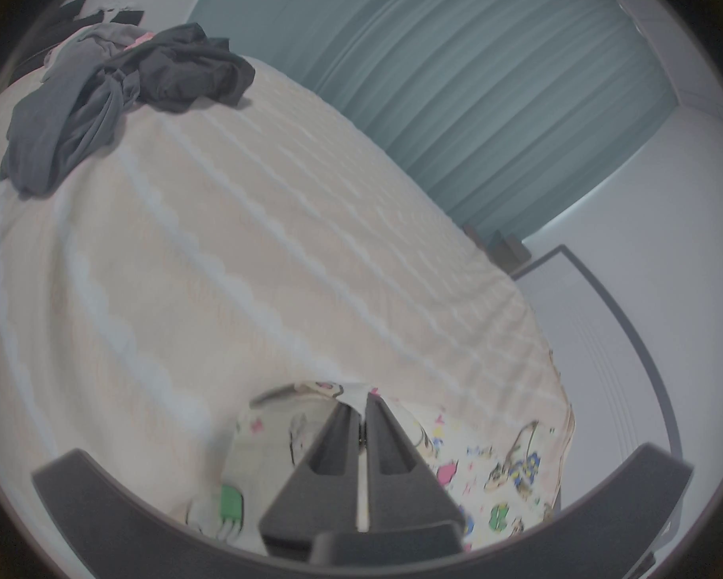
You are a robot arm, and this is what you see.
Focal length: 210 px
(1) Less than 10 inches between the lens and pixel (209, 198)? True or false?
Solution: True.
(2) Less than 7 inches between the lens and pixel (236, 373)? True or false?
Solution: True.
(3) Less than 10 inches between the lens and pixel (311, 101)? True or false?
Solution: False.
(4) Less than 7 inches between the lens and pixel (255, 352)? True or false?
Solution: True.
